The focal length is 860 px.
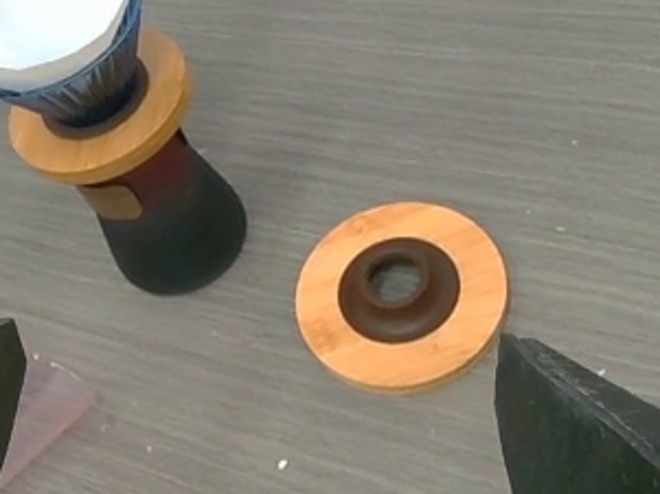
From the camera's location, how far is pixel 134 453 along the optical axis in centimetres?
48.2

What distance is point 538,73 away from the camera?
0.567m

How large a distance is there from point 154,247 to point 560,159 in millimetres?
249

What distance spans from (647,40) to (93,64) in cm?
36.4

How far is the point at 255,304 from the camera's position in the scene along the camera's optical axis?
1.706 ft

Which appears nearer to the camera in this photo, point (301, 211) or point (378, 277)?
point (378, 277)

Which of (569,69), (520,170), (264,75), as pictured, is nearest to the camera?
(520,170)

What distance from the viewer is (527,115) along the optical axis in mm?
551

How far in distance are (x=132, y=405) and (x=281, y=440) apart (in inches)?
3.81

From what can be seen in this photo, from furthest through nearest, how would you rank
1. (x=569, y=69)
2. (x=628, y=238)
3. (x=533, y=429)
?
(x=569, y=69)
(x=628, y=238)
(x=533, y=429)

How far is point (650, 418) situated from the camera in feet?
0.344

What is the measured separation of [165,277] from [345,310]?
117mm

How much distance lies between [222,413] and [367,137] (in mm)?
207

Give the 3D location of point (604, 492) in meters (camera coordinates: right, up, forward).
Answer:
(0.032, -0.029, 0.104)

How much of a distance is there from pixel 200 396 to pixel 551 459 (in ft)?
1.280

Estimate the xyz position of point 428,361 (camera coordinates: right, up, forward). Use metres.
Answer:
(0.052, -0.061, 0.460)

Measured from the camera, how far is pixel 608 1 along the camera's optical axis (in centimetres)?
58.8

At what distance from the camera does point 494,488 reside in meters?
0.428

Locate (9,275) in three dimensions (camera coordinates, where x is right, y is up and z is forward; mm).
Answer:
(-221, -20, 578)

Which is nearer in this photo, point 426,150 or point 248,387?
point 248,387

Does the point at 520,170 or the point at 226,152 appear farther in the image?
the point at 226,152

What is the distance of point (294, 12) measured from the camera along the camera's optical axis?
0.656m

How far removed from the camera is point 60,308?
1.811 feet
